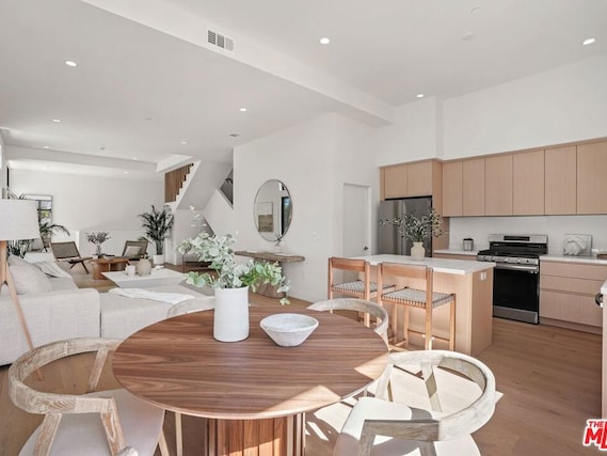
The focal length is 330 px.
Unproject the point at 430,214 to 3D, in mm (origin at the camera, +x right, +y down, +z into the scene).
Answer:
(1860, -204, 4948)

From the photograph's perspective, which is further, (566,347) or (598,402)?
(566,347)

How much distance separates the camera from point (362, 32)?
332cm

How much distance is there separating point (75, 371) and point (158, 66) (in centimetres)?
301

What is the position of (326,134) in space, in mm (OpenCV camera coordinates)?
(341, -1389, 4931)

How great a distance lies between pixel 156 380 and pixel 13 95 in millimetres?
5096

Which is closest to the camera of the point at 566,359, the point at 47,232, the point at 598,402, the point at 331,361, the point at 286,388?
the point at 286,388

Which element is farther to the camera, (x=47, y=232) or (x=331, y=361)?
(x=47, y=232)

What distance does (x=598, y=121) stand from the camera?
154 inches

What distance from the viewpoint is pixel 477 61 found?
3969 millimetres

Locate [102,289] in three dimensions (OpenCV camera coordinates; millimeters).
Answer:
(-3626, 1117, 5888)

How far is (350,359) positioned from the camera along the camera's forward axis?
3.95 feet

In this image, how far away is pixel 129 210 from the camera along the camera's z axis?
11.3 meters

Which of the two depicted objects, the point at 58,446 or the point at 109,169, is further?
the point at 109,169

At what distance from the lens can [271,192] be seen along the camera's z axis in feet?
19.5

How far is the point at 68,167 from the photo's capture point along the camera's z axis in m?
9.23

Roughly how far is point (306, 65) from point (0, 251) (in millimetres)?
3490

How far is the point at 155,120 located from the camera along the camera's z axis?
17.4ft

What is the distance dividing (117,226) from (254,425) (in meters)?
11.6

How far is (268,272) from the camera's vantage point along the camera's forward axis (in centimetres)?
140

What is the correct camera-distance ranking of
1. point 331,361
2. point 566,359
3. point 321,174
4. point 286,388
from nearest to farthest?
point 286,388, point 331,361, point 566,359, point 321,174

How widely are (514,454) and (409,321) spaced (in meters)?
1.70

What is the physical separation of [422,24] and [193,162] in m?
6.76
